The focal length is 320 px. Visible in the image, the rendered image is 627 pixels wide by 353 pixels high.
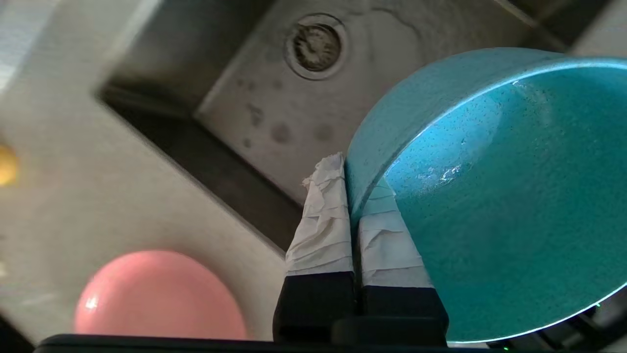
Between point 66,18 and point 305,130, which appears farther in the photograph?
point 305,130

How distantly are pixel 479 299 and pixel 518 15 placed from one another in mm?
508

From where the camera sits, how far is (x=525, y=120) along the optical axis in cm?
13.7

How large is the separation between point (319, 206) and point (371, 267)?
25 mm

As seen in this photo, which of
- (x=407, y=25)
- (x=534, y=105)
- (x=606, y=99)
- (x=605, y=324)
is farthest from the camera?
(x=407, y=25)

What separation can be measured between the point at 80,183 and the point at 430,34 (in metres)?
0.535

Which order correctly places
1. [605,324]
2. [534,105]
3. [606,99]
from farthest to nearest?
[605,324], [534,105], [606,99]

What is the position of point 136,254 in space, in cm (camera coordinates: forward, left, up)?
(33.5, 18.6, -7.9)

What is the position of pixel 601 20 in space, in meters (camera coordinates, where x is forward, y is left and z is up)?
(0.315, -0.285, 0.157)

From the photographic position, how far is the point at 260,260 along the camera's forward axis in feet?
1.125

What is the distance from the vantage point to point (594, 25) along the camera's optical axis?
1.036 feet

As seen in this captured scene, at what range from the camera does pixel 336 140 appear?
0.536 meters

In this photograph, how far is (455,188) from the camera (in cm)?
16.0

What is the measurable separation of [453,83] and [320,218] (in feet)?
0.175

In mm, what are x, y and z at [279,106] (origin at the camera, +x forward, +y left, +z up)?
(548, 58, 126)

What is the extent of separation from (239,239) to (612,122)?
12.26 inches

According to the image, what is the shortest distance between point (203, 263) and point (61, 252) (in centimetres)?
17.7

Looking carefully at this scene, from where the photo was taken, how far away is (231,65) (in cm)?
55.3

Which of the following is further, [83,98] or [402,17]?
[402,17]

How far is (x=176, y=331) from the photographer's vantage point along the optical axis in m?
0.352

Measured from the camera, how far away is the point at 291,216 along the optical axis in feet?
1.544

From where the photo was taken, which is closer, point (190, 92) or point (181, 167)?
point (181, 167)

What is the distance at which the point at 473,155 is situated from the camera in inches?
6.04
